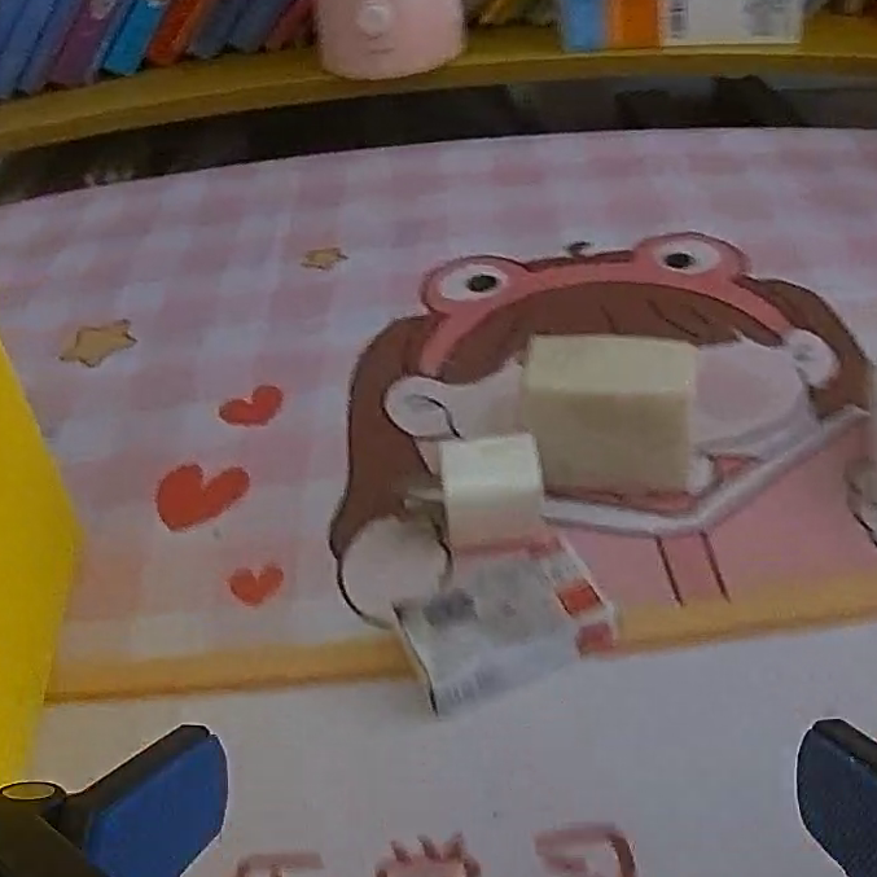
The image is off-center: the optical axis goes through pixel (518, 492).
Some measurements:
> Please provide the camera-relative position of the small barcode packet as an (x, y, z) triple in metres, using the convention x forward, y right, z down.
(0.249, -0.003, 0.034)
> Give me the signed offset of the small white plug from the camera along each of the axes x forward, y right, z down, in metres.
(0.276, -0.007, -0.004)
